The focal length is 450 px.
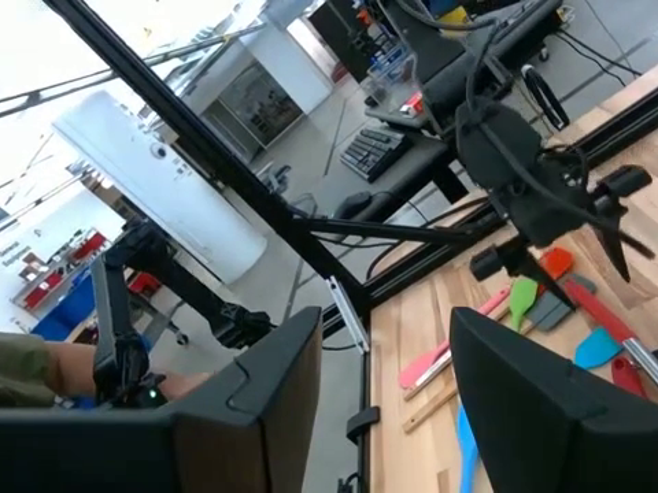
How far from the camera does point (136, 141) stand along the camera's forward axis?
425.4 centimetres

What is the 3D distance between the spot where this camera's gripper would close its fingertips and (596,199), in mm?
392

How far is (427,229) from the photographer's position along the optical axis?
0.776m

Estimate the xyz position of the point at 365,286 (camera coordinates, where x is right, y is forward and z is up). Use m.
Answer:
(0.073, 0.881, -0.080)

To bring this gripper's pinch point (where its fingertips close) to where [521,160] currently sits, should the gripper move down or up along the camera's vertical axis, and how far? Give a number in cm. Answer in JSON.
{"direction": "up", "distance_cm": 9.2}

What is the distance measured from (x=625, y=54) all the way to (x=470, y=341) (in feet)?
10.726

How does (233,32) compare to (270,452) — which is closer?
(270,452)

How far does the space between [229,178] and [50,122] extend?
13.302ft

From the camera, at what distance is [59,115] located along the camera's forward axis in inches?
156.55

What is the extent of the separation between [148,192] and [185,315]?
1.360 m

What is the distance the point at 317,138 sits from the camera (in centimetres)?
522.4

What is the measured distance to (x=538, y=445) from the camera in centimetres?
6.6

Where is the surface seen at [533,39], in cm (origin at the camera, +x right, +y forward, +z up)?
(46.9, 99.1, 47.5)

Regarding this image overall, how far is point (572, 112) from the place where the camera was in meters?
2.545

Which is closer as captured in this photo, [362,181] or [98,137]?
[362,181]

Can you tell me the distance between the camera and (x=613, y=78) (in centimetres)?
248.7

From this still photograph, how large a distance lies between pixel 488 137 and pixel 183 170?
4.432m

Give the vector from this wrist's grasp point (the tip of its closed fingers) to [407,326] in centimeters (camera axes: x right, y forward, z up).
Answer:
(11.8, 63.0, -11.5)

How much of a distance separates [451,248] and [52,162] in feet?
17.587

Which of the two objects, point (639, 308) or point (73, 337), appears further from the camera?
point (73, 337)

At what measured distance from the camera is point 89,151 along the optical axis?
4096mm

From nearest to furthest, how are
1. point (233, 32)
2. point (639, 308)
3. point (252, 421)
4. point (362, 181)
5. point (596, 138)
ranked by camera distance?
point (252, 421)
point (639, 308)
point (596, 138)
point (362, 181)
point (233, 32)

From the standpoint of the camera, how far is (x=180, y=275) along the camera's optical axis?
34.56 inches

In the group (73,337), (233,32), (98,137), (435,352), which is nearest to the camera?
(435,352)

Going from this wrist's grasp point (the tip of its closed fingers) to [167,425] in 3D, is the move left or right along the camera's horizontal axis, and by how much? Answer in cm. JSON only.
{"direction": "left", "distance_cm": 2.7}

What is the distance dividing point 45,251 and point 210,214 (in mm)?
2032

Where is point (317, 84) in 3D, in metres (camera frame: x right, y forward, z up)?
(-0.145, 5.685, 2.077)
